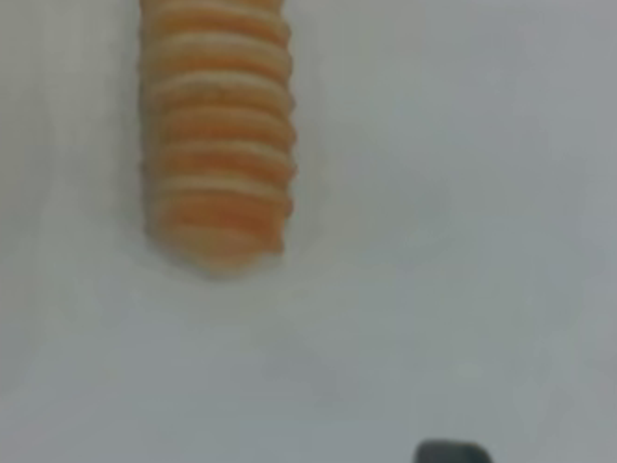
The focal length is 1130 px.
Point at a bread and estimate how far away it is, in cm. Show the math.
Pixel: (216, 103)
Opposite edges: (140, 111), (292, 105)
Apparent span = √((292 - 140)² + (111 - 105)²) = 152 px
Physical span ≈ 6.2 cm
Distance = focal length × physical span / apparent span = 1130 × 6.2 / 152 = 46.1 cm
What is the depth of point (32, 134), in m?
0.477
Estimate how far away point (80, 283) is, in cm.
45.4
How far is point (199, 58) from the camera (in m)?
0.452
